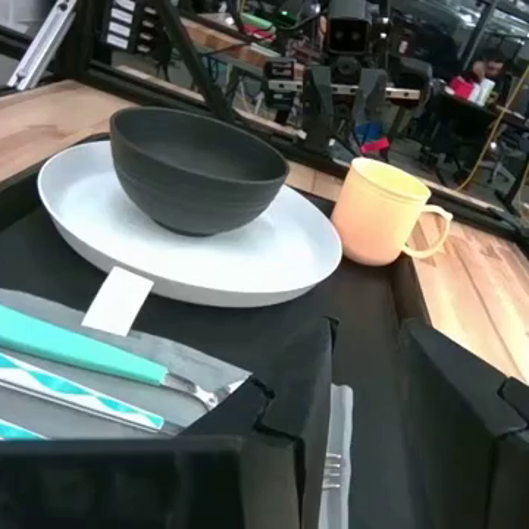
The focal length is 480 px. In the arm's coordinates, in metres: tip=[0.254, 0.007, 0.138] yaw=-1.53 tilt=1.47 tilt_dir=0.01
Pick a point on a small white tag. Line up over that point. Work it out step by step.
Small white tag: at (119, 300)
Spot straight below the gripper: below the picture
Offset right in the picture ≈ -0.104 m
Offset up in the picture ≈ 0.156 m
Picture right, in the arm's axes = (cos(yaw), sin(yaw)) = (cos(-1.53), sin(-1.53)) = (0.041, -0.999)
Picture up, in the arm's axes = (-sin(yaw), cos(yaw)) = (0.999, 0.041)
Move = offset right * picture right + offset up * picture up = -0.104 * (0.041, -0.999) + 0.156 * (0.999, 0.041) = (0.152, 0.110) m
Goal = tip + move = (0.254, 0.007) + (0.152, 0.110) = (0.406, 0.117) m
Distance to move = sqrt(0.152^2 + 0.110^2) = 0.188 m
Lined up before moving (within 0.02 m)? 0.188 >= 0.02, so no
